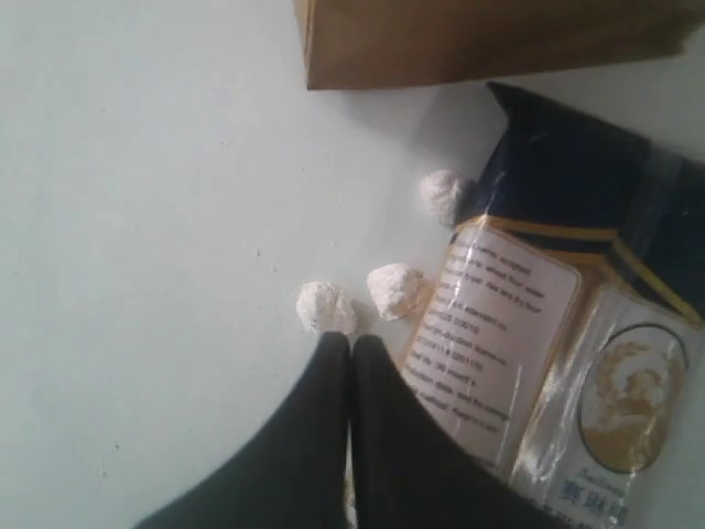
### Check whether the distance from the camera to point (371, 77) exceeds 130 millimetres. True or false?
True.

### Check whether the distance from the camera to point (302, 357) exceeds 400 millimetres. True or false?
False.

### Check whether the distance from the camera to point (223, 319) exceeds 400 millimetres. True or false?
False.

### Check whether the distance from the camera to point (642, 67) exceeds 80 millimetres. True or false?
True.

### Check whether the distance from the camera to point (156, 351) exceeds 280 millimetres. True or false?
False.

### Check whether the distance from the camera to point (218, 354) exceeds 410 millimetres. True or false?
False.

